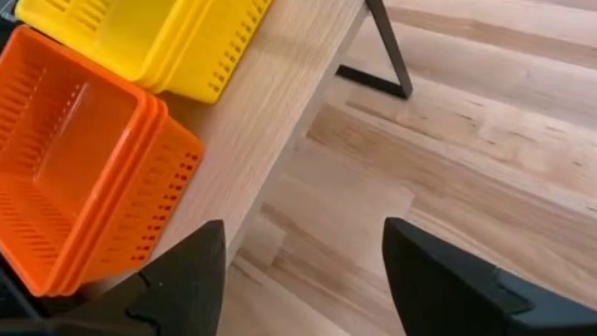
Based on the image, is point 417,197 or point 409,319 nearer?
point 409,319

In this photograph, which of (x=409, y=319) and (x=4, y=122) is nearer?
(x=409, y=319)

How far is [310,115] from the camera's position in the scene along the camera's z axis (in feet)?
0.81

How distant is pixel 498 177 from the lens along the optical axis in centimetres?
32.4

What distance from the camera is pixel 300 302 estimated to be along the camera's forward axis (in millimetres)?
365

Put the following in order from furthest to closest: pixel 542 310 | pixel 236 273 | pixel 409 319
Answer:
pixel 236 273
pixel 409 319
pixel 542 310

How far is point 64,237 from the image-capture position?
245mm

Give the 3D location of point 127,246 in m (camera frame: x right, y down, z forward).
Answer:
(-0.100, 0.046, 0.229)

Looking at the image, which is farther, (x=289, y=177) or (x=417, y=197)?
(x=289, y=177)

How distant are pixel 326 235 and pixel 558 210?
0.18 metres

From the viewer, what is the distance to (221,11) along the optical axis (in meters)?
0.22

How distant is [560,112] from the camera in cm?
31.8

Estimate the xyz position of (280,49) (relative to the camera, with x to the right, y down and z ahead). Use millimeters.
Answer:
(-12, -75, 257)

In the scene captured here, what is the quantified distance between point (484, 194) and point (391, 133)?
0.299 feet

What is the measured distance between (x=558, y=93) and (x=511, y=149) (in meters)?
0.05

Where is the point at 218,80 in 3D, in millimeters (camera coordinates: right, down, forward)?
(-51, -55, 253)

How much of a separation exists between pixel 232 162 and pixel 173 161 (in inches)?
1.45

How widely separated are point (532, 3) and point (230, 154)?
0.923 feet

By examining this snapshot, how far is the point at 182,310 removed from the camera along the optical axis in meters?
0.07

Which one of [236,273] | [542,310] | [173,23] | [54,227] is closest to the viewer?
[542,310]

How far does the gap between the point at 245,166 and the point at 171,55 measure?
79 millimetres

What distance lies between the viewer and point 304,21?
0.25 meters

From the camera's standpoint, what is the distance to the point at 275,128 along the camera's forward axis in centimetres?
24.4
